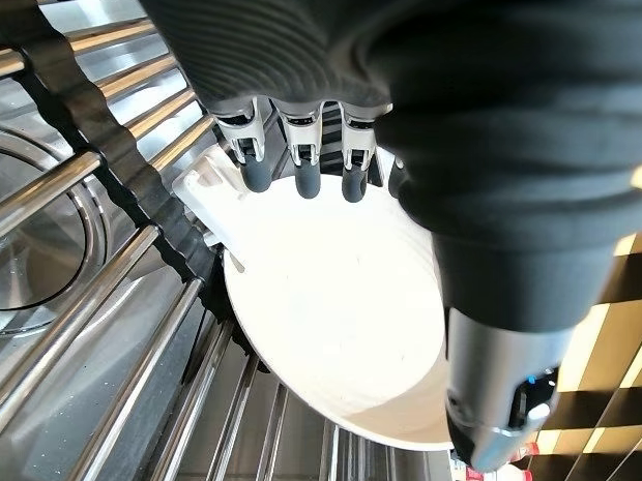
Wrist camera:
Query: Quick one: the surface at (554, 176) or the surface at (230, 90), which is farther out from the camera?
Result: The surface at (230, 90)
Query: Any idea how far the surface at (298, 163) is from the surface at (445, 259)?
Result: About 12.7 cm
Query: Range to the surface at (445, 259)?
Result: About 6.3 cm
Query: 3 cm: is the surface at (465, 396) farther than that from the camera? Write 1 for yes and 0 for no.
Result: 1
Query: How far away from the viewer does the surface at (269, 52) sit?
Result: About 6.9 cm
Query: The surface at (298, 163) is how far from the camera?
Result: About 17.6 cm
